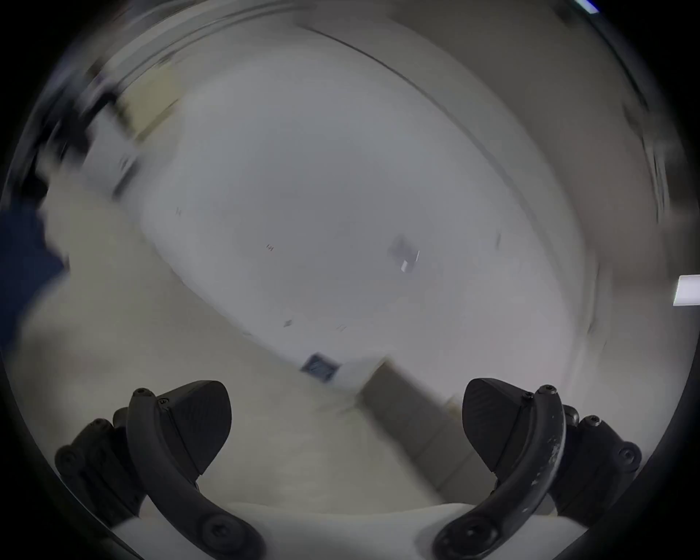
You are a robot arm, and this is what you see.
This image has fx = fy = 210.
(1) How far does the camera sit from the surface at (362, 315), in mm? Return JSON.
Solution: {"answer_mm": 1239}
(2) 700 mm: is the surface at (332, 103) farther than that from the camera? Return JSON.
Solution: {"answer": true}
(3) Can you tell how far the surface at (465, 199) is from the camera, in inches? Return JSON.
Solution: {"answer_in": 58.8}
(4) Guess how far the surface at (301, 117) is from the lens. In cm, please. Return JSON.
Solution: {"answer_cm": 114.9}
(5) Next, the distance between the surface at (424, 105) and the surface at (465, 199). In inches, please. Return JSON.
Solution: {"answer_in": 40.2}
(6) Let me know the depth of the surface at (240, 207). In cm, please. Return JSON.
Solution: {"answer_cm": 106.1}
